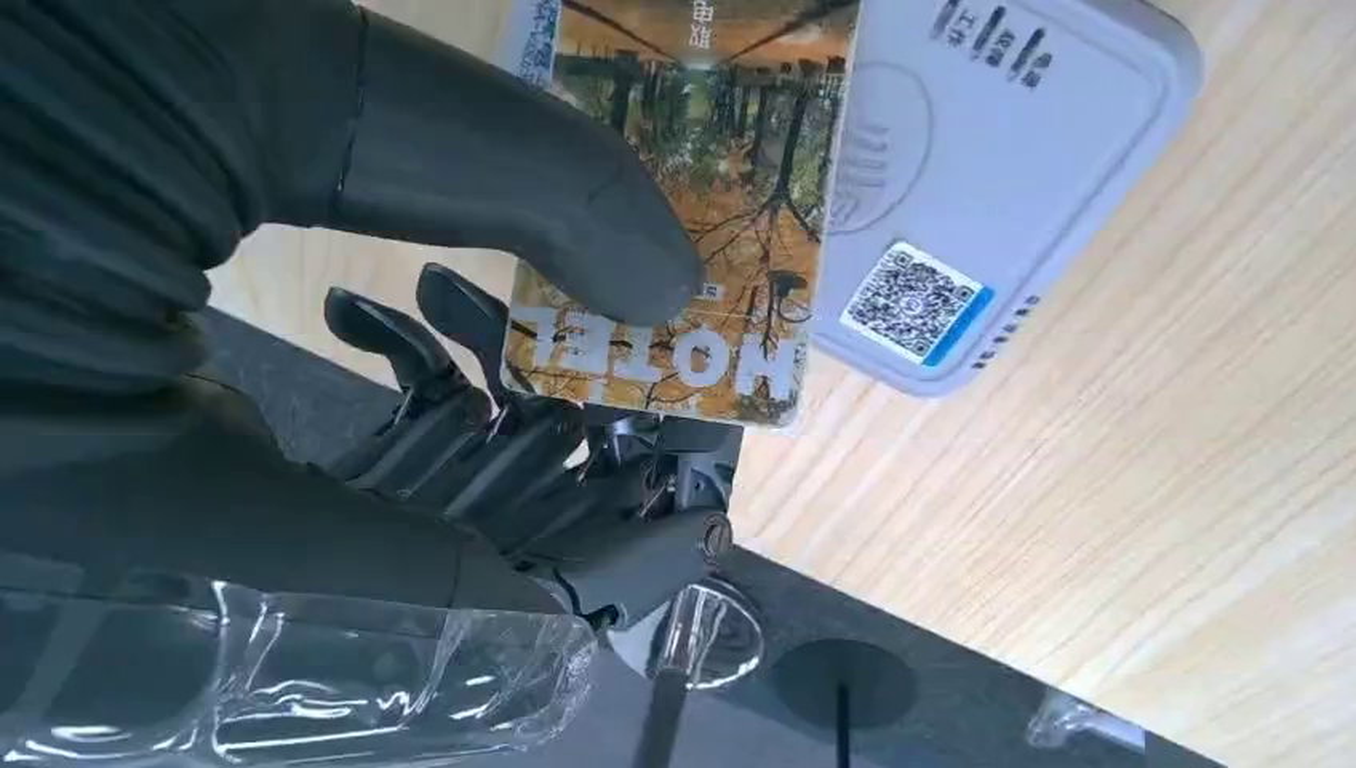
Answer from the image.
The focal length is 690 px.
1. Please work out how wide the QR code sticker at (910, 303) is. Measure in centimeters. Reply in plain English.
The real width of the QR code sticker at (910, 303) is roughly 2.5cm.
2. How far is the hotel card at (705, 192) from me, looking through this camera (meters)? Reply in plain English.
The camera sees the hotel card at (705, 192) at a depth of 0.126m.
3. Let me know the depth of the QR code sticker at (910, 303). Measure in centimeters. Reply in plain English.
The z-distance from the camera to the QR code sticker at (910, 303) is 15.2cm.
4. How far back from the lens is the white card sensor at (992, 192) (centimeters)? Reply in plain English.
The range from the camera to the white card sensor at (992, 192) is 13.5cm.
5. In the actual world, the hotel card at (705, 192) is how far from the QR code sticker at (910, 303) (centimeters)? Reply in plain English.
The distance separating the hotel card at (705, 192) and the QR code sticker at (910, 303) is roughly 5.5cm.
